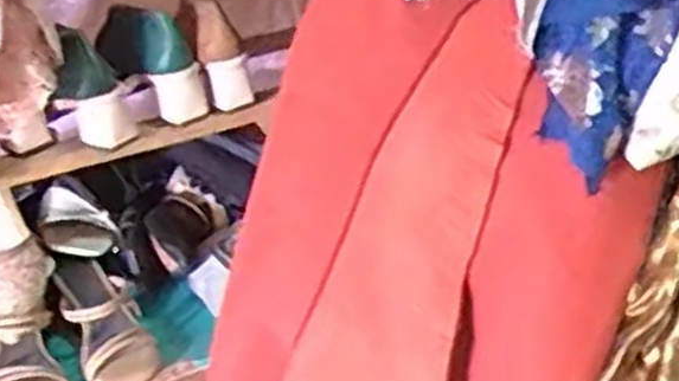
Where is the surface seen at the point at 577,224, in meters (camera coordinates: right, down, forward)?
(0.213, 0.030, 0.840)

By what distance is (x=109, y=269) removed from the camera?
1.11 m

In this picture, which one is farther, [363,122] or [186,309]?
[186,309]

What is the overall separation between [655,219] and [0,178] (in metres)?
0.67

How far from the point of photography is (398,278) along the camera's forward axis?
87.2cm

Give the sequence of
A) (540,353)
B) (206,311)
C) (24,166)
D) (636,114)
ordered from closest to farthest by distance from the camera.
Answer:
(636,114), (540,353), (24,166), (206,311)

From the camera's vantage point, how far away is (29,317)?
105.2 centimetres

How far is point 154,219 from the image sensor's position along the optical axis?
120.2cm

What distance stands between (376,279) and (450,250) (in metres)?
0.08

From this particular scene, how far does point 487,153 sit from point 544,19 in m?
0.13

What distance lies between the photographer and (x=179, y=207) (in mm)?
1209

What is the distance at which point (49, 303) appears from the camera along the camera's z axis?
1.08m

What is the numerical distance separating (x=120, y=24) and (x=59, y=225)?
0.26 metres

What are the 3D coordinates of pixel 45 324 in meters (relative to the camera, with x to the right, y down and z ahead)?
(-0.328, 0.150, 1.069)

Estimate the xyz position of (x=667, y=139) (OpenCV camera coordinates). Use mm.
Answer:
(271, -43, 774)

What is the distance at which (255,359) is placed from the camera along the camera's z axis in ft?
3.41

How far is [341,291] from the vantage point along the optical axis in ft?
3.01

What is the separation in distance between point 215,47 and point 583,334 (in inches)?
19.95

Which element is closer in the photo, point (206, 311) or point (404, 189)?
point (404, 189)

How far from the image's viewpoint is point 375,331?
890 mm

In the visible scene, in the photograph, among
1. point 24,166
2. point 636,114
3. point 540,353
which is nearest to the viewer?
point 636,114

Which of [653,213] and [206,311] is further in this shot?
[206,311]

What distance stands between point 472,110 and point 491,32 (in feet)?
0.23
